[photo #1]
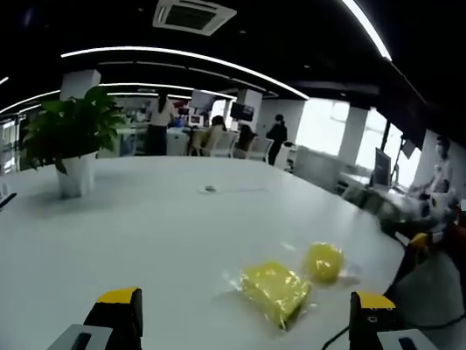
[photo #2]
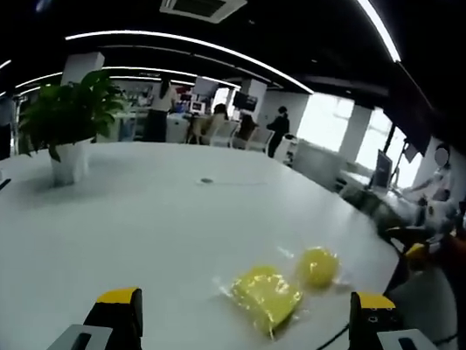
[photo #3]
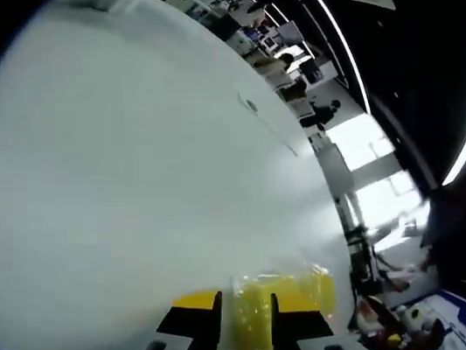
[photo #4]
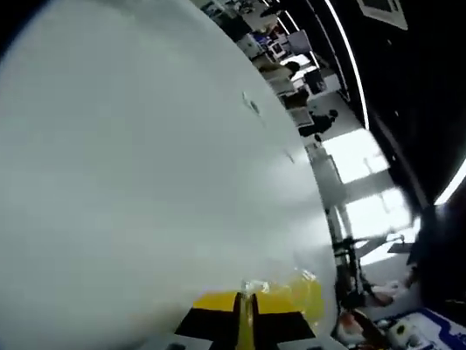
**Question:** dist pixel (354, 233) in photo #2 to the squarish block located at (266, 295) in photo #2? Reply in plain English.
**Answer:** 491 mm

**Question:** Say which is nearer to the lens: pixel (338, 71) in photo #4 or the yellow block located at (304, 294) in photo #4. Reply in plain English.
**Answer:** That would be the yellow block located at (304, 294) in photo #4.

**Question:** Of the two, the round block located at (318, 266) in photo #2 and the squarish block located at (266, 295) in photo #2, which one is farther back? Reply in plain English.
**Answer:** It's the round block.

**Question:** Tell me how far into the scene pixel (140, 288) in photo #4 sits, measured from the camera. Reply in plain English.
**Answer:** Close to 87 mm.

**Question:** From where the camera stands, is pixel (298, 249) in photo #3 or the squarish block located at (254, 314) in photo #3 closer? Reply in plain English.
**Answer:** Looks like the squarish block located at (254, 314) in photo #3.

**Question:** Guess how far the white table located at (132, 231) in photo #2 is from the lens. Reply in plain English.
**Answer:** Its depth is about 307 mm.

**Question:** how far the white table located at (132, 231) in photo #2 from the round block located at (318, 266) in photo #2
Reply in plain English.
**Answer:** Around 353 mm.

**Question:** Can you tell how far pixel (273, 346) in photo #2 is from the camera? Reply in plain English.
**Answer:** The camera is 153 mm from pixel (273, 346) in photo #2.

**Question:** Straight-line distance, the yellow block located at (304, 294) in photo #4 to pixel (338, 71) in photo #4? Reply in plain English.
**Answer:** It's about 6711 mm.

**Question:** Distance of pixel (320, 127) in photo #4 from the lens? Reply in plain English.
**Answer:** 3176 mm.

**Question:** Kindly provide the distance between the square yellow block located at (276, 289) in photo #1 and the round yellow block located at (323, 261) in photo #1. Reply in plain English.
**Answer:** Just about 131 mm.

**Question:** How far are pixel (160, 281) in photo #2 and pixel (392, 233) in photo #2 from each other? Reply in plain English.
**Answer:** Somewhere around 866 mm.

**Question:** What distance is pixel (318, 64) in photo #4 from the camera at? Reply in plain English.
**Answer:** It's about 5374 mm away.

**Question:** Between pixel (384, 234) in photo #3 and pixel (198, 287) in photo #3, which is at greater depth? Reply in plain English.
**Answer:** Pixel (384, 234) in photo #3 is further.

